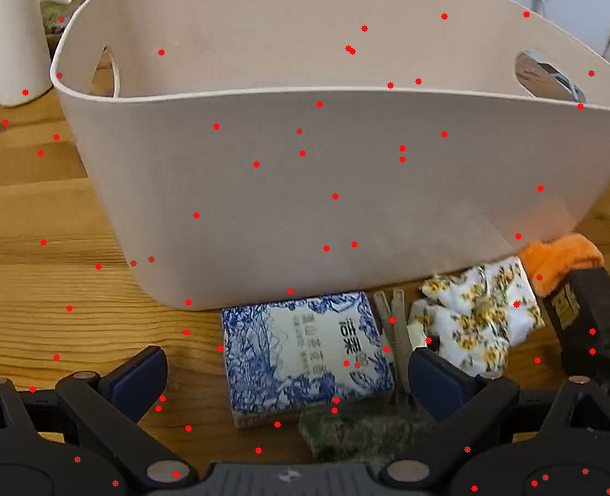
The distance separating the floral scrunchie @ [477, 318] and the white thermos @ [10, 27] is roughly 41 cm.
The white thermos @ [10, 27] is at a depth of 24 cm.
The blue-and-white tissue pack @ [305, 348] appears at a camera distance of 15 cm.
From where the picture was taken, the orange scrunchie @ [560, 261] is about 20 cm away.
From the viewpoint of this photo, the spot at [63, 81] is 11 cm away.
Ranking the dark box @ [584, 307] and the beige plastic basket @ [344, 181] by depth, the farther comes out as the dark box.
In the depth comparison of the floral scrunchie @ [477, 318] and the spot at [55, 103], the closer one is the floral scrunchie @ [477, 318].
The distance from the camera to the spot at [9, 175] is 24 cm.
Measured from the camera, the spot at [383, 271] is 18 cm away.
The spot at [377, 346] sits 16 cm from the camera.
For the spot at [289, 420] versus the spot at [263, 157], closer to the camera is the spot at [263, 157].
